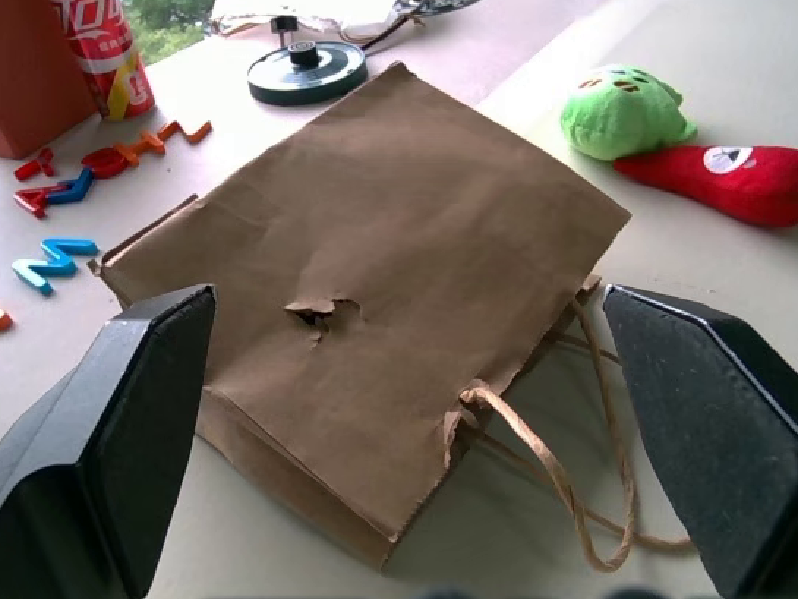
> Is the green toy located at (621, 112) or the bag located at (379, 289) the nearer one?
the bag
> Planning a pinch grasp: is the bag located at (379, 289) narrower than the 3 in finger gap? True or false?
false
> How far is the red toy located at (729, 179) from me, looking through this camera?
approx. 32.6 cm
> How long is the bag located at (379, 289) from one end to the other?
approx. 20.1 cm
